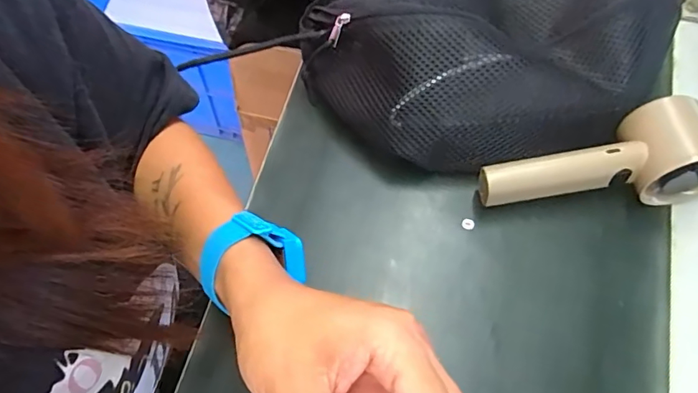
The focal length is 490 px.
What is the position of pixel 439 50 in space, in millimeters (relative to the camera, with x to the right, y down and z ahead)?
(62, -100, 356)

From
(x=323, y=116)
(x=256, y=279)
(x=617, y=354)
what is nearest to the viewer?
(x=256, y=279)

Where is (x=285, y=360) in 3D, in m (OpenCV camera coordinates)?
(-0.025, 0.065, 0.189)

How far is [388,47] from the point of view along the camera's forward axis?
360mm

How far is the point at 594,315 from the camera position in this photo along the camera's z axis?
33.7 centimetres

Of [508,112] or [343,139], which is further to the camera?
[343,139]

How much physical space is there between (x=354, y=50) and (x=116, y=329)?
0.828 feet

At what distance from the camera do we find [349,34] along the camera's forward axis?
1.244 feet

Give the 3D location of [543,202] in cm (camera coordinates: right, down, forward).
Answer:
(14.5, 0.6, 38.2)

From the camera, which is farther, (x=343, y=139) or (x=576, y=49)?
(x=343, y=139)

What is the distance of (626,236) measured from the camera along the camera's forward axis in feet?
1.20

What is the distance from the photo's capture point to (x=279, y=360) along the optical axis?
0.19 meters

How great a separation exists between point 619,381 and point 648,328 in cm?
4.3

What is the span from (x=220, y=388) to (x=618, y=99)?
0.34m

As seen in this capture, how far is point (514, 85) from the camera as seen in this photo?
367 millimetres

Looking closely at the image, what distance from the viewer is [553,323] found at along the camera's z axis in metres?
0.34

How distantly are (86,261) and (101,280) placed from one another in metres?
0.01

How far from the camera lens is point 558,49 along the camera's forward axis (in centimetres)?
37.2

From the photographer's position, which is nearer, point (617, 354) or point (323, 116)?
point (617, 354)

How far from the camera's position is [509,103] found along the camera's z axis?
365 mm

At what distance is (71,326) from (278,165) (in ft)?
0.75

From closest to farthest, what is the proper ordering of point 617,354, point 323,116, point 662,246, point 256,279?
point 256,279
point 617,354
point 662,246
point 323,116

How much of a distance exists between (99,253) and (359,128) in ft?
0.76
